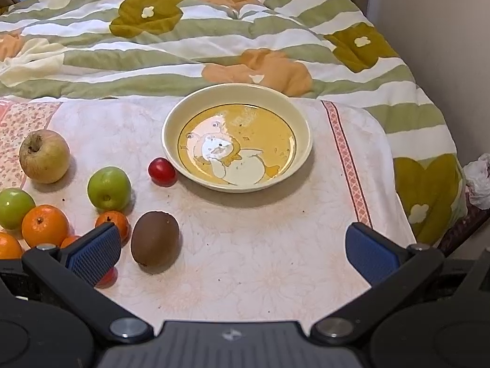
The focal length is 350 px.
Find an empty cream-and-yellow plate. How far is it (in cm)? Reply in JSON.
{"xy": [174, 130], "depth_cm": 48.6}
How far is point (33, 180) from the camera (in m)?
0.444
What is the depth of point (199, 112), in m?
0.525
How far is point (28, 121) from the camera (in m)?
0.532
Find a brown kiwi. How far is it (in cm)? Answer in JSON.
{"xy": [156, 240], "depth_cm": 35.2}
